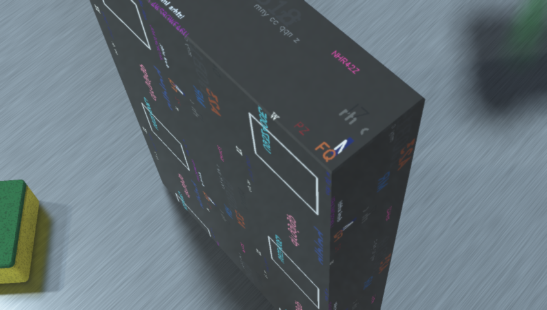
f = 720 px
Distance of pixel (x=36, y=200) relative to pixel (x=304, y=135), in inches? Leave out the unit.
15.0

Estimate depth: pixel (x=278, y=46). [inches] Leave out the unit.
12.3

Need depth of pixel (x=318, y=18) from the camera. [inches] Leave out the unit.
12.6

